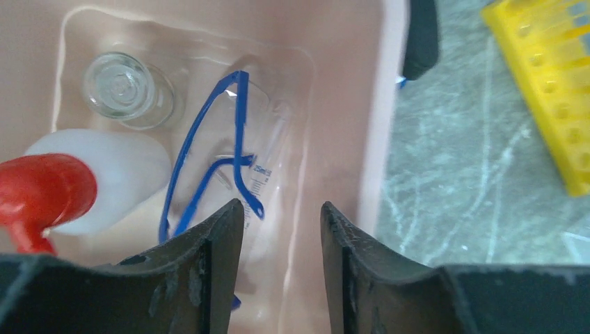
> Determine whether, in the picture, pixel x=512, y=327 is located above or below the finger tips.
below
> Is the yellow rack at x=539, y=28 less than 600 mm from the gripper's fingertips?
yes
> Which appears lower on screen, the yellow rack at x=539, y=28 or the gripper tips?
the gripper tips
